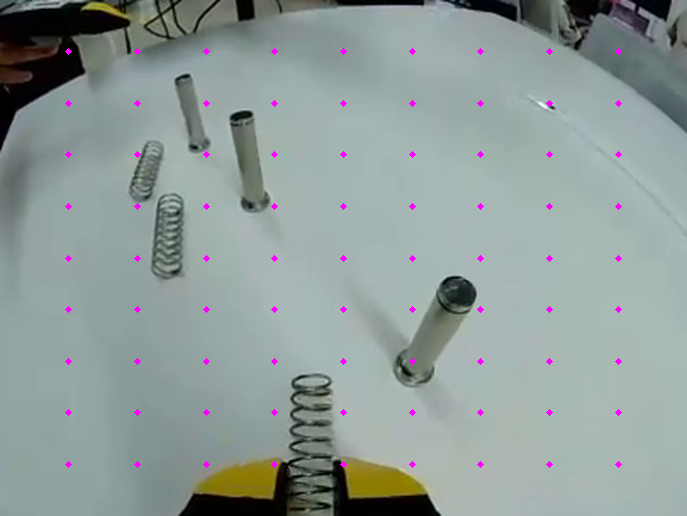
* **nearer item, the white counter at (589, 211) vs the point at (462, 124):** the white counter at (589, 211)
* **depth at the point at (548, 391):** 13 cm
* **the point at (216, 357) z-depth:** 14 cm
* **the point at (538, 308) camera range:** 16 cm
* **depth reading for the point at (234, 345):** 14 cm
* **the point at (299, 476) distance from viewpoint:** 11 cm
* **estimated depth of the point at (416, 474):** 11 cm
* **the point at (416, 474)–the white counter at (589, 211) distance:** 23 cm
